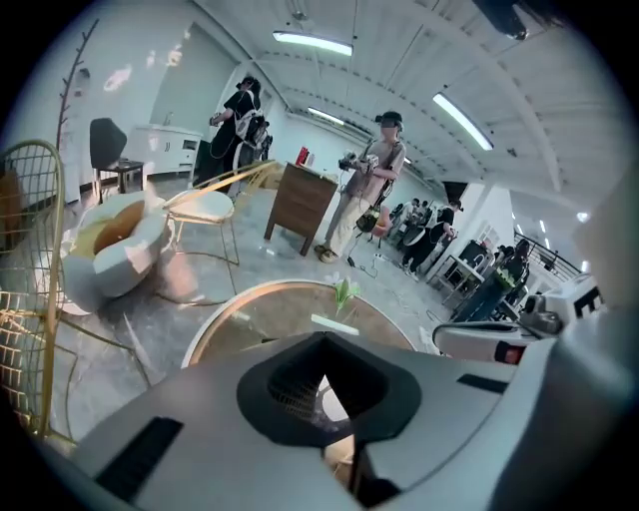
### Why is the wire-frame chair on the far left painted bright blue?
It's gold, not blue.

### From this vantage point, how far off is the wooden cabinet near (x=299, y=205)?
1.3 m.

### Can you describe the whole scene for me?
This is a wide fisheye view of a bright, white-walled room with long ceiling lights and a shiny grey floor. Several people are standing around, some wearing dark caps and carrying equipment, among chairs, a round table and a brown wooden cabinet. A pale gripper with a dark opening fills the foreground.

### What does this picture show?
It shows a fisheye view over a pale gripper into a large white room where people stand among assorted chairs, tables and cabinets.

### Pixel (x=440, y=261) and pixel (x=267, y=234): which of them is farther from the lens?
Pixel (x=440, y=261).

